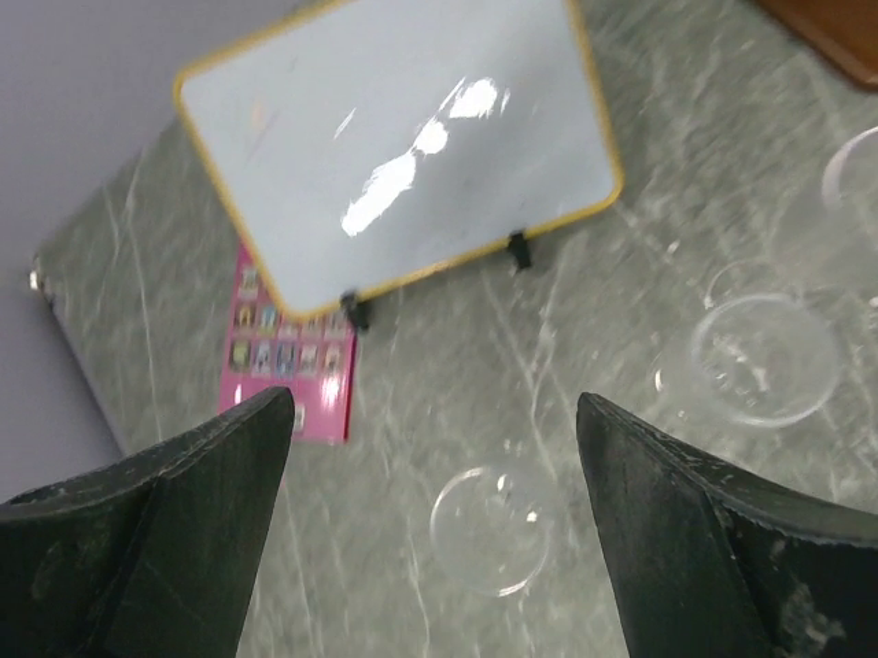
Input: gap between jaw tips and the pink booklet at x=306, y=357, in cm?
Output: That's about 36.0 cm.
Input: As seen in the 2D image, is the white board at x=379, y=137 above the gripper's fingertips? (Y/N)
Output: Y.
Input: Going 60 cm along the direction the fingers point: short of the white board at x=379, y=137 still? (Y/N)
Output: N
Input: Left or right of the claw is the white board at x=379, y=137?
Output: Left!
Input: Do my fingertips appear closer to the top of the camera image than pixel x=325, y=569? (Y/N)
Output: Y.
